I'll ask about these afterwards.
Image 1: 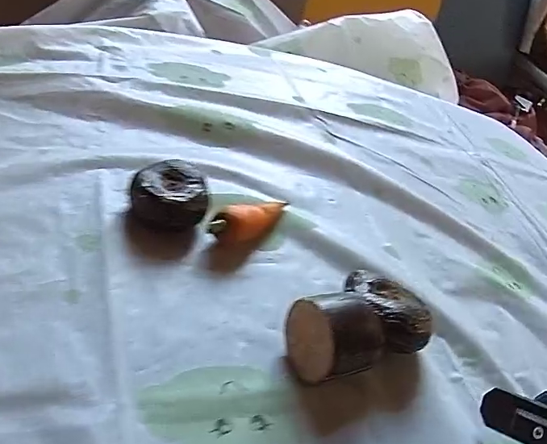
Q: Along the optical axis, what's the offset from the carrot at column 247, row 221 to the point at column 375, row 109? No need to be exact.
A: 22 centimetres.
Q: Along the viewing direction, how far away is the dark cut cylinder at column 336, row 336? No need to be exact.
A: 19 centimetres.
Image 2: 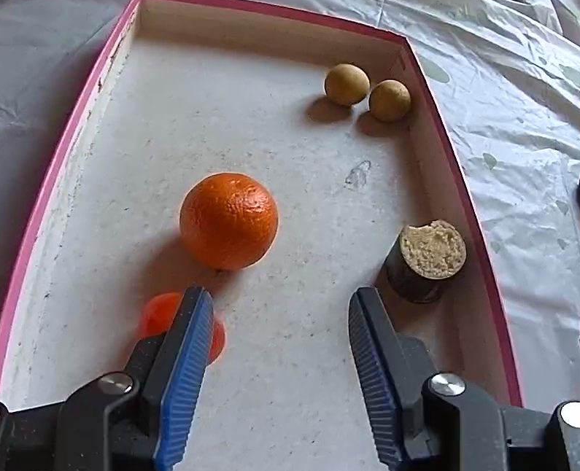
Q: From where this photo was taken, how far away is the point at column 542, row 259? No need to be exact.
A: 24 centimetres.
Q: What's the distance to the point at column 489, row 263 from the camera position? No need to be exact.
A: 19 centimetres.
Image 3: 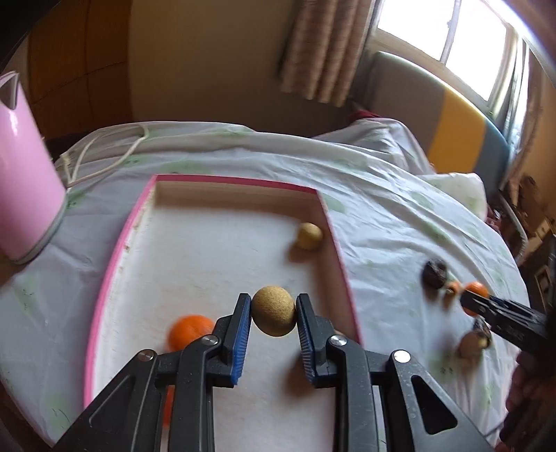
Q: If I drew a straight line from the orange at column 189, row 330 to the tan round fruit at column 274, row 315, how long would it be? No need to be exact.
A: 5 centimetres.
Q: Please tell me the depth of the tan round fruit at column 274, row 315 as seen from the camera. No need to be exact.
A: 11 centimetres.
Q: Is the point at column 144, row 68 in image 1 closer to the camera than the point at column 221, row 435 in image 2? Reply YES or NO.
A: NO.
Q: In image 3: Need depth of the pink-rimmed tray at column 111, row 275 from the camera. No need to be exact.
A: 13 centimetres.
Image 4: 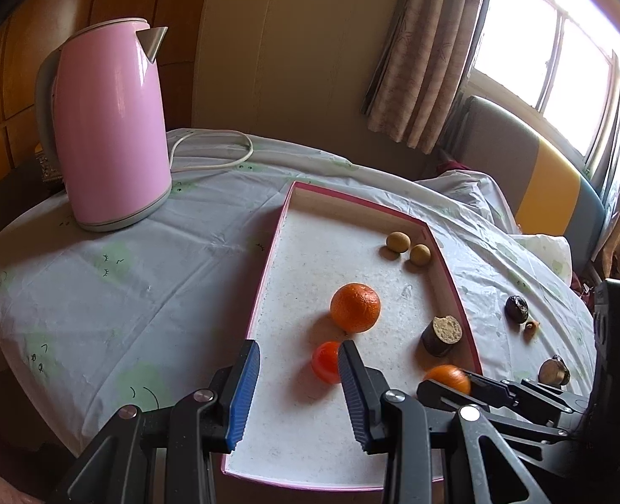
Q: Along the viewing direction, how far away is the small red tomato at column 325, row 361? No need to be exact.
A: 15 centimetres.
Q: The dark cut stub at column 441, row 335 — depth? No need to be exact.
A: 19 centimetres.
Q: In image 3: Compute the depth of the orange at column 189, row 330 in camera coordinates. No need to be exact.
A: 11 centimetres.
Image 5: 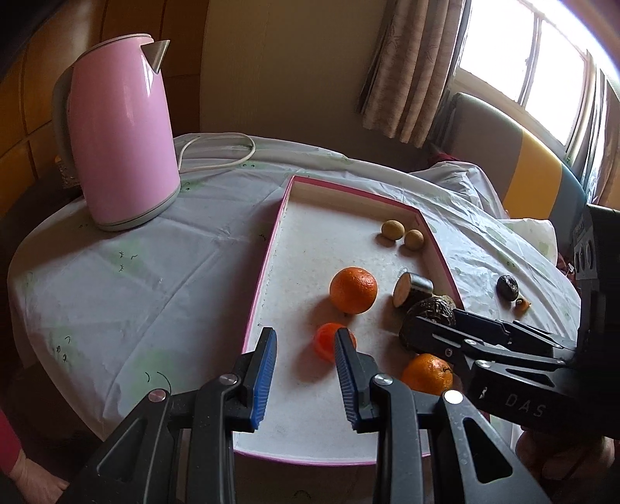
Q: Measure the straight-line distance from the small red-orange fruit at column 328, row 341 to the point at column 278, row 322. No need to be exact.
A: 5 centimetres.
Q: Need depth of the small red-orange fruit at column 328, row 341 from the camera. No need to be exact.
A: 16 centimetres.
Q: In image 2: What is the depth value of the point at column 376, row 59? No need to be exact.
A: 29 centimetres.
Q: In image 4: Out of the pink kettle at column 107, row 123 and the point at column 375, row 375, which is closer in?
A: The point at column 375, row 375.
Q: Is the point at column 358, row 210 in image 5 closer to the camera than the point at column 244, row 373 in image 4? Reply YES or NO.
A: NO.
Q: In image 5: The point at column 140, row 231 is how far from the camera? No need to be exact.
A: 24 centimetres.
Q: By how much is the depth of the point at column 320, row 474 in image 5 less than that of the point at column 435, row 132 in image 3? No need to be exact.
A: 62 centimetres.
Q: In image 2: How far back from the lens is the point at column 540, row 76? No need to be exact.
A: 35 centimetres.
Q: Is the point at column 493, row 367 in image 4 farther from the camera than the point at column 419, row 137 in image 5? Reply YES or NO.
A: NO.
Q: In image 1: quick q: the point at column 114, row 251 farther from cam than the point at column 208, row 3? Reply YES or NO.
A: NO.
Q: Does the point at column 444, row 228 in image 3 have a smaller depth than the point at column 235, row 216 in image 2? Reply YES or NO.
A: NO.
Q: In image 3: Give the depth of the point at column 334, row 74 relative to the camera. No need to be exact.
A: 69 centimetres.
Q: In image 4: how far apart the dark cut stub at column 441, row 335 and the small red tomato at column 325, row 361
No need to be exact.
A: 11 centimetres.
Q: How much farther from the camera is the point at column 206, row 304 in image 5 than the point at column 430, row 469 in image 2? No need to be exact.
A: 12 centimetres.
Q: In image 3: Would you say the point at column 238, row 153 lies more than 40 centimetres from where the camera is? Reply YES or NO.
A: NO.
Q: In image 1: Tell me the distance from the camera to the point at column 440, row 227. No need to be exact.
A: 34 centimetres.
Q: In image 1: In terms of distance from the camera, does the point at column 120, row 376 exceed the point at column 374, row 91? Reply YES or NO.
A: NO.
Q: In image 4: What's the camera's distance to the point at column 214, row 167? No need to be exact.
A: 35 centimetres.
